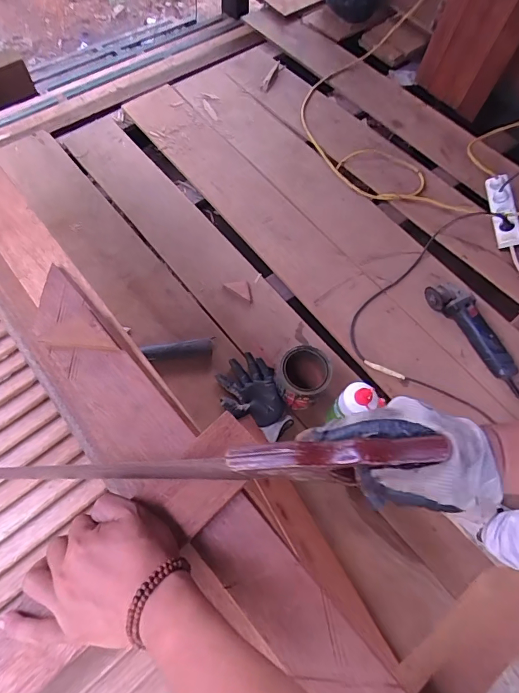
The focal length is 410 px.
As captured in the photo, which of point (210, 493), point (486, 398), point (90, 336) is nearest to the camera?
point (210, 493)

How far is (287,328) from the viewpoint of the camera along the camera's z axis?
3.418 feet

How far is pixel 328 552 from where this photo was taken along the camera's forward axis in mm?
854

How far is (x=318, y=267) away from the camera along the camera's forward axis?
1120 mm

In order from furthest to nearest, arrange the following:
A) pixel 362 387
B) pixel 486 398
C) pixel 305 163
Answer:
pixel 305 163, pixel 486 398, pixel 362 387

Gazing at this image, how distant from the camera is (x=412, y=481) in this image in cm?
29.8

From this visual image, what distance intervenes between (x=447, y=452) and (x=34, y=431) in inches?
15.89

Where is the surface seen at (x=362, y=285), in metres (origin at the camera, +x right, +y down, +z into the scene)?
(0.278, -0.167, 1.111)

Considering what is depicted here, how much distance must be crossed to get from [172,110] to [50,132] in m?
0.369

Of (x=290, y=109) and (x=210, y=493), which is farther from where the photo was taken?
(x=290, y=109)

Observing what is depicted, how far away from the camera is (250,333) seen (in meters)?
1.020

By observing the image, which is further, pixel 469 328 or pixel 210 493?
pixel 469 328

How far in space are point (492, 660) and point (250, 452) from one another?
0.339m

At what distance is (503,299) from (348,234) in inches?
17.56

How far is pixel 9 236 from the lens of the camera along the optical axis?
1.629 ft

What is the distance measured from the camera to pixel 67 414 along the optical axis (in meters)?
0.437

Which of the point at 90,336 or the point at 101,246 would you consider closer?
the point at 90,336

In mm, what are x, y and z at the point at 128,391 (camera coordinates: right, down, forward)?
(-139, 47, 430)

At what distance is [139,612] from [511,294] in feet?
3.809

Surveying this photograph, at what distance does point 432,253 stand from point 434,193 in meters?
0.226

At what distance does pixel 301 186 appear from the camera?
47.82 inches

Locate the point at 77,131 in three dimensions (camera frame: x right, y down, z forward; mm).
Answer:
(-541, -642, 1169)

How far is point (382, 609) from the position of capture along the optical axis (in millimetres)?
839
